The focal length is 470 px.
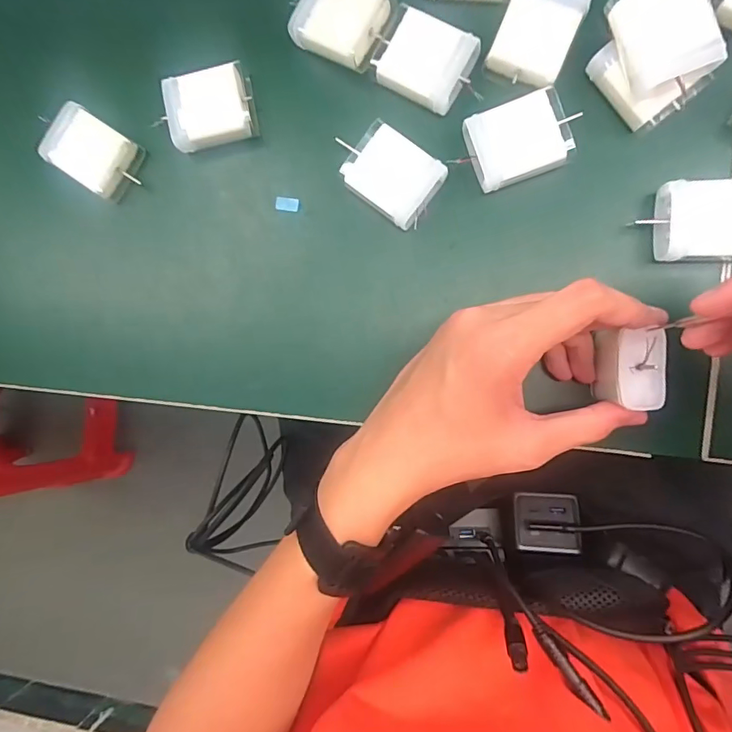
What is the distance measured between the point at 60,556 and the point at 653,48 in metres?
1.35

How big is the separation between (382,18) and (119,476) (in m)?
1.11

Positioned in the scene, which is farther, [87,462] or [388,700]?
[87,462]

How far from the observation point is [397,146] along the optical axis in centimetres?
27.1

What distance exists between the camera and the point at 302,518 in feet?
0.86

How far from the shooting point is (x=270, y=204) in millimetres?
298

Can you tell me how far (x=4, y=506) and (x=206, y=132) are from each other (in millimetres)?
975

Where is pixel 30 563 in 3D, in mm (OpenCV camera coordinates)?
(-748, 441, 1055)

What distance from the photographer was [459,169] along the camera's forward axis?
281 mm

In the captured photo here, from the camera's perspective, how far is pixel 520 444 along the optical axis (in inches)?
9.26

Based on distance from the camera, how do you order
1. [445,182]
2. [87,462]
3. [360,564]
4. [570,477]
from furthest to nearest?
[87,462], [570,477], [445,182], [360,564]

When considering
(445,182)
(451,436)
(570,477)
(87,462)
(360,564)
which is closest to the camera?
(451,436)

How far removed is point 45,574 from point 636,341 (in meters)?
1.32

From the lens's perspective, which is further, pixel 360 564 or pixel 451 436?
pixel 360 564

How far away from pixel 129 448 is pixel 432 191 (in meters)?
1.03

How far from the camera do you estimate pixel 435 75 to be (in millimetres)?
267

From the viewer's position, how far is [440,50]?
266mm

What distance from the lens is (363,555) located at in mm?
255

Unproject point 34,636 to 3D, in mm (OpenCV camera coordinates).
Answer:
(-784, 640, 1120)

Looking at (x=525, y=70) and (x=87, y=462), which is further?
(x=87, y=462)

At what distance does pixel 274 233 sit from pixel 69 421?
100.4 centimetres

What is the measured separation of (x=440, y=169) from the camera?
0.887 ft

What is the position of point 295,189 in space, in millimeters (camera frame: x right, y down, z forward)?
(-44, -111, 297)
